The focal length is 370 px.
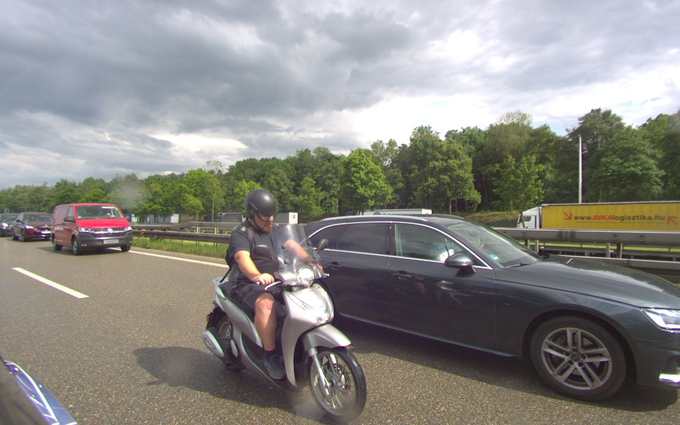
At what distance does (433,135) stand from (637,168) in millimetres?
41592

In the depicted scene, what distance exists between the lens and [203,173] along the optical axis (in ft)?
253

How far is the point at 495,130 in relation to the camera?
2311 inches

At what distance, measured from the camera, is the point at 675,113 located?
46617 millimetres

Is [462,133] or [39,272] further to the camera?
[462,133]

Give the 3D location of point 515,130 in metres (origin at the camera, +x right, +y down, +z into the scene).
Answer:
(27.71, -12.67, 58.68)

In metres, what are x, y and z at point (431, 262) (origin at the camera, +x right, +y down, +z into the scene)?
(1.18, 0.63, 4.79)

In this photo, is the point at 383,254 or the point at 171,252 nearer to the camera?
the point at 383,254

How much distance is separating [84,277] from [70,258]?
531cm

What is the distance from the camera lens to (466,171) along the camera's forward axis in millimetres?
56479

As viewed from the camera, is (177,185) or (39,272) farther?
(177,185)

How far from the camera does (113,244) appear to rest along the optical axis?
13.8 m

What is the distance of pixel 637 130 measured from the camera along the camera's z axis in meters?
44.5

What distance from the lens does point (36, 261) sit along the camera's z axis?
12.1 meters

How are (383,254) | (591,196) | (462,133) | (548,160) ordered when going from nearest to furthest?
(383,254)
(548,160)
(591,196)
(462,133)

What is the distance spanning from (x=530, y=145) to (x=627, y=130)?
47.2ft

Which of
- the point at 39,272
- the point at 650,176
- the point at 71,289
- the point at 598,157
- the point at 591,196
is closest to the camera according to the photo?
the point at 71,289

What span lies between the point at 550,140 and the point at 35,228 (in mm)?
62754

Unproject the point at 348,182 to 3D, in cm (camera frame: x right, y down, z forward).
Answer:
(110, -365, 4569)

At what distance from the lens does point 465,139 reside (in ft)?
226

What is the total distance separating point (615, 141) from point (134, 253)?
52.4 metres

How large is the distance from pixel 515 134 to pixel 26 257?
6131cm

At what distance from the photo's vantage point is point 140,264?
10985 millimetres
